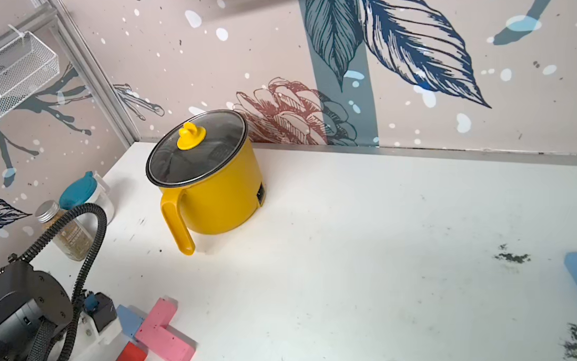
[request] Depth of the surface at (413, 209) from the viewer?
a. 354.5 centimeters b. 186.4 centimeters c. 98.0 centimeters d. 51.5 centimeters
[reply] d
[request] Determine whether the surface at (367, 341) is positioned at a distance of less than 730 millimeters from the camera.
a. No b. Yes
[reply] b
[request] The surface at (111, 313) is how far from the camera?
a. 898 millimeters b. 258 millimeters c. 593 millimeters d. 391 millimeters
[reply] d
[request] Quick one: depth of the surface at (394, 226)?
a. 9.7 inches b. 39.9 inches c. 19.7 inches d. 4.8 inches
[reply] c
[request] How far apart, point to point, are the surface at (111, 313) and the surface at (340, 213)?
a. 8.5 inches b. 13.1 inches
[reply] b
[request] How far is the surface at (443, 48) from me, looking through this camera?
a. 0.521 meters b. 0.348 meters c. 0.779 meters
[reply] a
